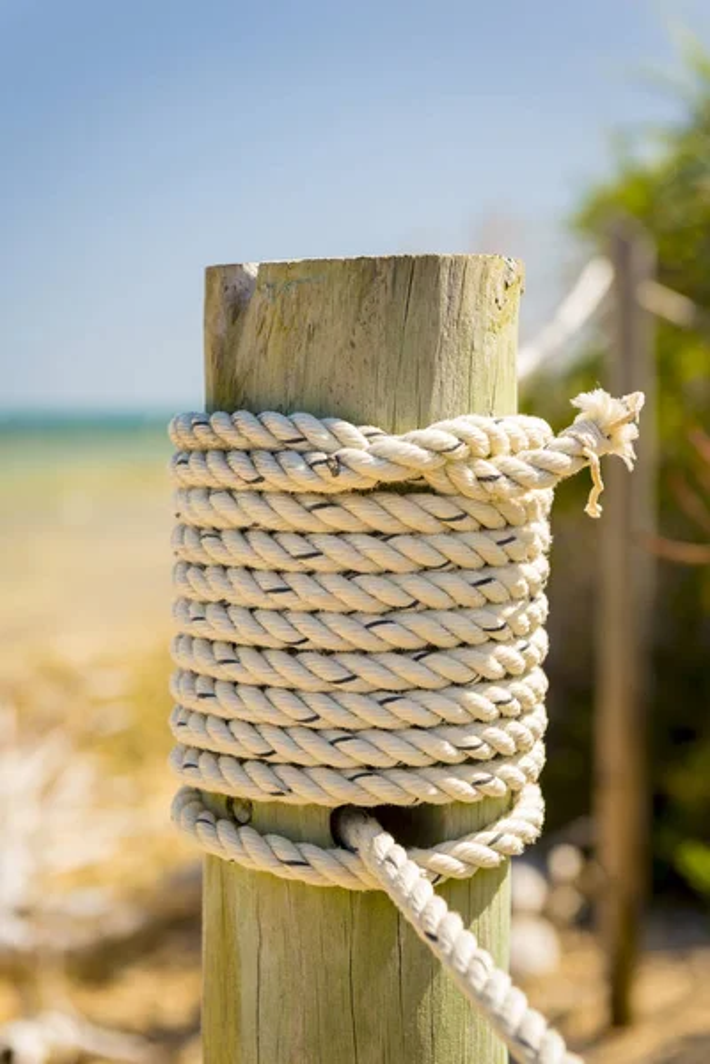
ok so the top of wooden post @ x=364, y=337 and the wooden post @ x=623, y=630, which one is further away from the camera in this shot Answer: wooden post
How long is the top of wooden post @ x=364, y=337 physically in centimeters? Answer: 15
